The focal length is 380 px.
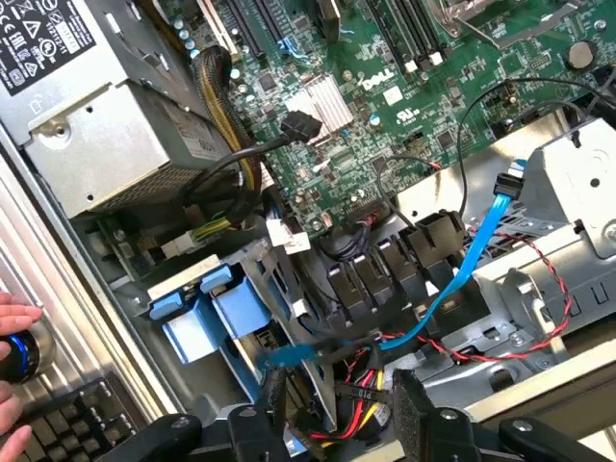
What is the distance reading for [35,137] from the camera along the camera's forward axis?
0.616 feet

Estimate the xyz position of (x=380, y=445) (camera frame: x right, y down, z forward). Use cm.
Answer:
(4.0, 11.4, 20.4)

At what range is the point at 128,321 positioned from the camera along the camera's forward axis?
202mm

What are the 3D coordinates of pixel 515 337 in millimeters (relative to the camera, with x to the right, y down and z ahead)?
(133, 65, 240)

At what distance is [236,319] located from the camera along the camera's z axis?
8.13 inches

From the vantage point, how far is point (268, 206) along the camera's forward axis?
285mm

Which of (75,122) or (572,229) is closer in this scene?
(75,122)

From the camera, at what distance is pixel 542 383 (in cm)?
19.2

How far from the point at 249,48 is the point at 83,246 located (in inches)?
8.46

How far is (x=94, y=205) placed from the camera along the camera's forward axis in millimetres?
192

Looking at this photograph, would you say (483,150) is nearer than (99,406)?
Yes

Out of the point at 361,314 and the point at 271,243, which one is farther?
the point at 271,243

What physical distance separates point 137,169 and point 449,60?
0.265m

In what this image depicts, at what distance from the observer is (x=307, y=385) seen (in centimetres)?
21.9

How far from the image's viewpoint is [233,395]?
270 millimetres

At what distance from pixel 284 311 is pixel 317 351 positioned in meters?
0.034

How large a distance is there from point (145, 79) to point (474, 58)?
0.854 ft
